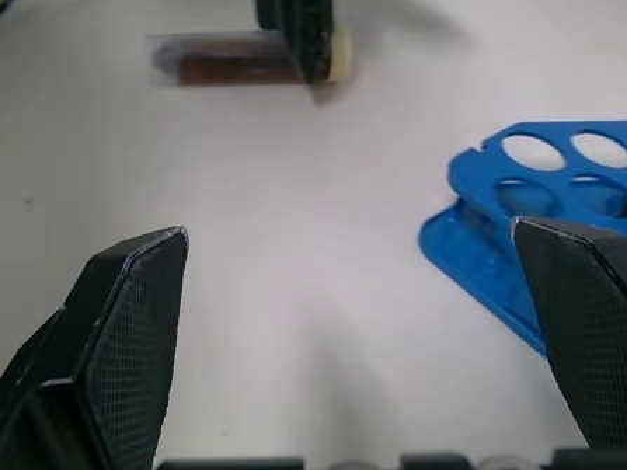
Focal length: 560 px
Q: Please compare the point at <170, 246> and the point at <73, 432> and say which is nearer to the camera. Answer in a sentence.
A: The point at <73, 432> is nearer the lens.
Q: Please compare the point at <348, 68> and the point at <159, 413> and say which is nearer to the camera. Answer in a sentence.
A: The point at <159, 413> is nearer the lens.
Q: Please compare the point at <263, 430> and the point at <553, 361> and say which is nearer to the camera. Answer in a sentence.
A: The point at <553, 361> is nearer the lens.
